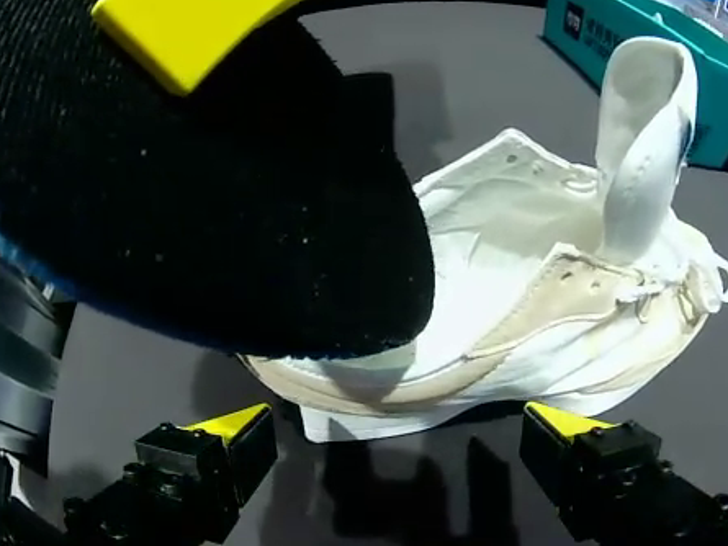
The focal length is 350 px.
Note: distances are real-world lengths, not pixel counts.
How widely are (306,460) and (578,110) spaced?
16.86 inches

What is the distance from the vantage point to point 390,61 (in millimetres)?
416

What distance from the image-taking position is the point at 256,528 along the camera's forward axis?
5.95 inches

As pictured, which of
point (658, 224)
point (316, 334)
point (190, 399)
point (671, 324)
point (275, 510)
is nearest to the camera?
point (316, 334)

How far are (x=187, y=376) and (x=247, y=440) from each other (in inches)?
5.99

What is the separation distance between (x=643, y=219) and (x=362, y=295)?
0.268 feet

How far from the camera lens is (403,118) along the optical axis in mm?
327

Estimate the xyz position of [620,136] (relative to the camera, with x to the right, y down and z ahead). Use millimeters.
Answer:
(95, -54, 97)

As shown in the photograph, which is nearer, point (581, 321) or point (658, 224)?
point (658, 224)

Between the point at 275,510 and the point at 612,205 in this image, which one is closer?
the point at 612,205

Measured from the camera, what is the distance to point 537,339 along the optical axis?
0.334 ft

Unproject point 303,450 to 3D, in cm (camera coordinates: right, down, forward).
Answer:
(-3.6, 9.9, 17.5)

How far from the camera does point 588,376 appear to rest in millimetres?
126

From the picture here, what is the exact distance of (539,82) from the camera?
35.2cm

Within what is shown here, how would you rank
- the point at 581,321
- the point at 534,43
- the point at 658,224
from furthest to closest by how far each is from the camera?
the point at 534,43 → the point at 581,321 → the point at 658,224

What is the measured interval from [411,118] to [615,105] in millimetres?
256

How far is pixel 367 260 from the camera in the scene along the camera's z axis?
7.4 centimetres

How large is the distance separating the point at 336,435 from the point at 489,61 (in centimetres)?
48.1

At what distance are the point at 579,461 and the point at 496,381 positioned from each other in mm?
47

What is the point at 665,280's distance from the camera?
0.316 ft

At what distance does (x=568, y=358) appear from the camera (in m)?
0.115

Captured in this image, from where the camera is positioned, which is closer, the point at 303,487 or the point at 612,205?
the point at 612,205

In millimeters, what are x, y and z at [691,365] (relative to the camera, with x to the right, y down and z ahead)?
(222, 62, 151)
